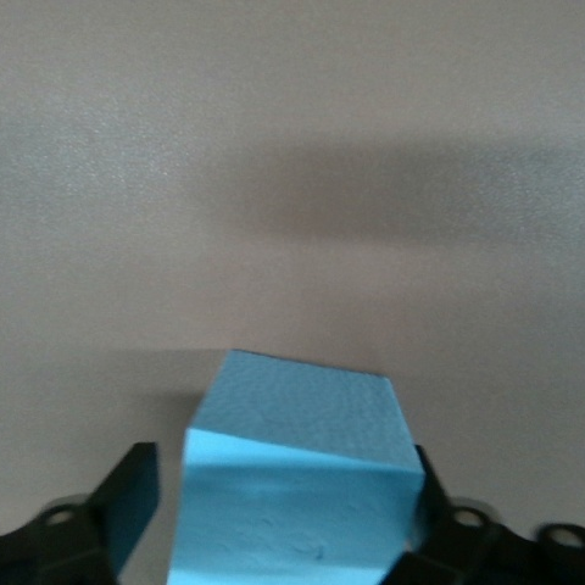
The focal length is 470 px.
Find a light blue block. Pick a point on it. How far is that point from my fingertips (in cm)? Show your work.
Where the fingertips would meet: at (277, 476), depth ≈ 16.4 cm
Light blue block: at (301, 484), depth ≈ 11.9 cm
Ahead = object depth − fingertip depth = 11.9 − 16.4 = -4.5 cm
Right of the fingertips ≈ 0.9 cm
Down from the fingertips ≈ -1.5 cm
Distance = √(ahead² + right² + down²) = √((-4.5)² + 0.9² + (-1.5)²) = 4.8 cm
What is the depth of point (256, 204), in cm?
15.9
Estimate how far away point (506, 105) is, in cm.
15.2
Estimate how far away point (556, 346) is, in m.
0.17
